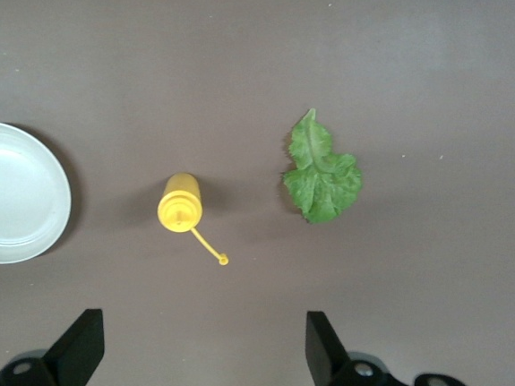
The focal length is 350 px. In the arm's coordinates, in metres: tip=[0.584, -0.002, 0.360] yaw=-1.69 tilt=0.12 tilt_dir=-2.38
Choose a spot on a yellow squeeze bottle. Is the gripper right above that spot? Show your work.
Yellow squeeze bottle: pixel (179, 211)
Going straight down, the gripper lands at: (199, 209)
Offset right in the picture ≈ -0.021 m
Offset up in the picture ≈ 0.000 m
Picture right, in the arm's axes = (cos(yaw), sin(yaw)) = (cos(-1.69), sin(-1.69)) = (-0.119, -0.993)
Picture up, in the arm's axes = (-sin(yaw), cos(yaw)) = (0.993, -0.119)
Move = offset right × picture right + offset up × picture up = -0.021 × (-0.119, -0.993) + 0.000 × (0.993, -0.119) = (0.002, 0.021) m
Target = tip + move = (0.584, -0.002) + (0.002, 0.021) = (0.586, 0.019) m
Distance to move = √(0.002² + 0.021²) = 0.021 m
Lined up (within 0.02 m)? 0.021 ≥ 0.02, so no
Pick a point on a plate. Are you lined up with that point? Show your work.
Plate: pixel (6, 193)
Going straight down, the gripper lands at: (199, 209)
Offset right in the picture ≈ -0.268 m
Offset up in the picture ≈ 0.001 m
Picture right, in the arm's axes = (cos(yaw), sin(yaw)) = (cos(-1.69), sin(-1.69)) = (-0.119, -0.993)
Picture up, in the arm's axes = (-sin(yaw), cos(yaw)) = (0.993, -0.119)
Move = offset right × picture right + offset up × picture up = -0.268 × (-0.119, -0.993) + 0.001 × (0.993, -0.119) = (0.033, 0.266) m
Target = tip + move = (0.584, -0.002) + (0.033, 0.266) = (0.617, 0.264) m
Distance to move = √(0.033² + 0.266²) = 0.268 m
Lined up (within 0.02 m)? 0.268 ≥ 0.02, so no
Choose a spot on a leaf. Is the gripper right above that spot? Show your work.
Leaf: pixel (324, 183)
Going straight down, the gripper lands at: (199, 209)
Offset right in the picture ≈ 0.189 m
Offset up in the picture ≈ 0.002 m
Picture right, in the arm's axes = (cos(yaw), sin(yaw)) = (cos(-1.69), sin(-1.69)) = (-0.119, -0.993)
Picture up, in the arm's axes = (-sin(yaw), cos(yaw)) = (0.993, -0.119)
Move = offset right × picture right + offset up × picture up = 0.189 × (-0.119, -0.993) + 0.002 × (0.993, -0.119) = (-0.021, -0.188) m
Target = tip + move = (0.584, -0.002) + (-0.021, -0.188) = (0.563, -0.190) m
Distance to move = √((-0.021)² + (-0.188)²) = 0.189 m
Lined up (within 0.02 m)? 0.189 ≥ 0.02, so no
